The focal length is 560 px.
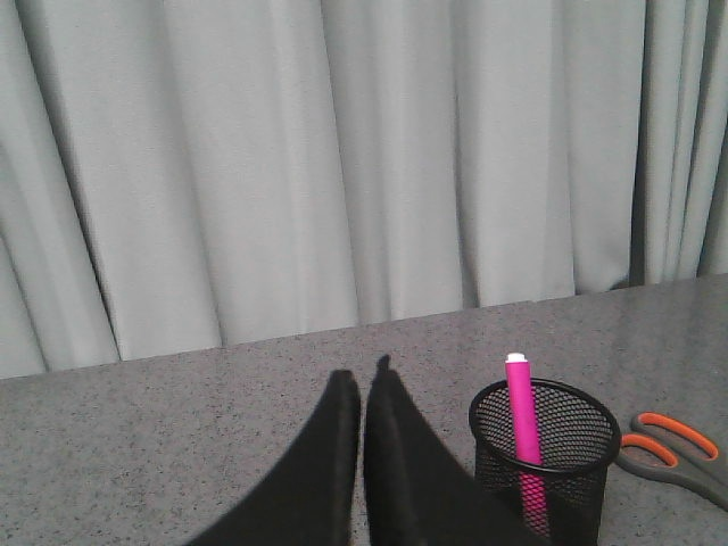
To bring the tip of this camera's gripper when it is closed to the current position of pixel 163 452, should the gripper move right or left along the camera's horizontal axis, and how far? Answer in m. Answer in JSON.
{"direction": "left", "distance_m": 0.168}

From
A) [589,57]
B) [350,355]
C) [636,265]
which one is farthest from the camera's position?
[636,265]

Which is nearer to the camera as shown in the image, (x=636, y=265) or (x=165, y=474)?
(x=165, y=474)

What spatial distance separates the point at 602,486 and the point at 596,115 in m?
0.49

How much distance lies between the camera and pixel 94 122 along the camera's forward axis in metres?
0.51

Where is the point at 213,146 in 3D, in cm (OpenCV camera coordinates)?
(-15.7, -10.8, 58.4)

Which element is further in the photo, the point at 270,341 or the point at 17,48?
the point at 270,341

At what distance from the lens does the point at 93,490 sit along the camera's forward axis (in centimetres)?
43.6

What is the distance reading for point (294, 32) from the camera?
51.5 centimetres

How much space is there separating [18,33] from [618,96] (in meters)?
0.63

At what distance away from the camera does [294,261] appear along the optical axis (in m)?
0.62

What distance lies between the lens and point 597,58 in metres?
0.66

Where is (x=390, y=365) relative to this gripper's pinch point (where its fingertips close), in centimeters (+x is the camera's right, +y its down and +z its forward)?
(2.7, 8.6, 46.5)

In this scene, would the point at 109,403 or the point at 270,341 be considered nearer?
the point at 109,403

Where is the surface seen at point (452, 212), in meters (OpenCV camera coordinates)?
(0.102, -0.045, 0.654)

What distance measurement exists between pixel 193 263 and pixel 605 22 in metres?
0.53

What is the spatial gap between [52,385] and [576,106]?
0.65 m

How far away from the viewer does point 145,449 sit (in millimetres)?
476

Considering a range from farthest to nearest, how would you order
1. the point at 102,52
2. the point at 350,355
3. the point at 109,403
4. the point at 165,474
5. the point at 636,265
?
the point at 636,265 > the point at 350,355 > the point at 109,403 > the point at 102,52 > the point at 165,474

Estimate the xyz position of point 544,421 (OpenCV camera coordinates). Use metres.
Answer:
(0.122, 0.116, 0.384)

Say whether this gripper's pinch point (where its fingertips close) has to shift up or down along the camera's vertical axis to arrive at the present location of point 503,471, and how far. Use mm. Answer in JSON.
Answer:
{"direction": "down", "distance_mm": 95}

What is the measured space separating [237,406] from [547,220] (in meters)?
0.41

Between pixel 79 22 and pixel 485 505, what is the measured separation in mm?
537

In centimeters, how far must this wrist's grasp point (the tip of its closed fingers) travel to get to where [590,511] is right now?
28.0

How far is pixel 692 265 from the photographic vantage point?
2.583 ft

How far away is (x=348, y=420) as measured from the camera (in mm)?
90

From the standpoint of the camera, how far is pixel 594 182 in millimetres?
716
